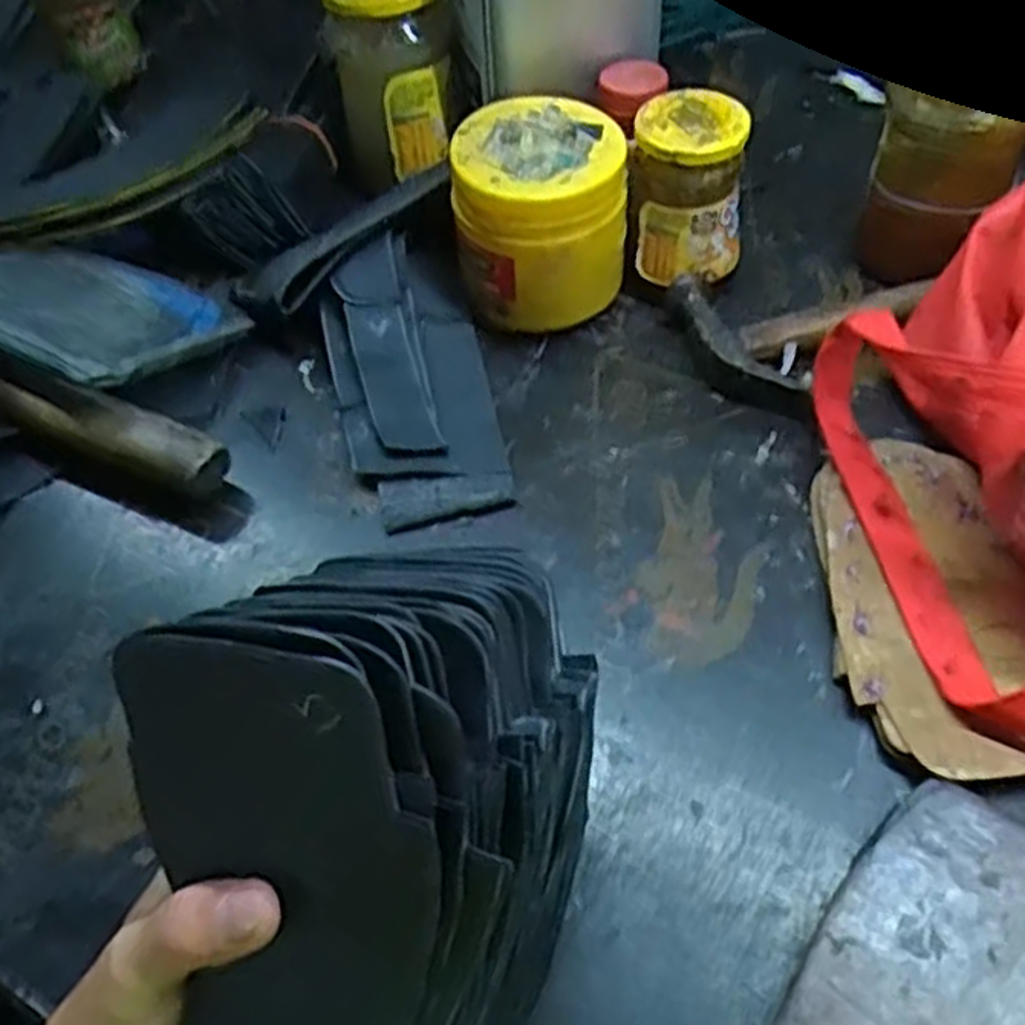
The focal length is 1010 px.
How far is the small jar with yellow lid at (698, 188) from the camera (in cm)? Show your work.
Opposite edges: (685, 88), (667, 288)
Real size ≈ 11.2 cm
Size in the image = √((685 - 667)² + (288 - 88)²) = 201 px
Depth = focal length × real size / size in the image = 1010 × 11.2 / 201 = 56.3 cm
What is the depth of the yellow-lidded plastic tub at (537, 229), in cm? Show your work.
Opposite edges: (534, 96), (534, 334)
Real size ≈ 13.2 cm
Size in the image = 334 - 96 = 238 px
Depth = focal length × real size / size in the image = 1010 × 13.2 / 238 = 56.0 cm
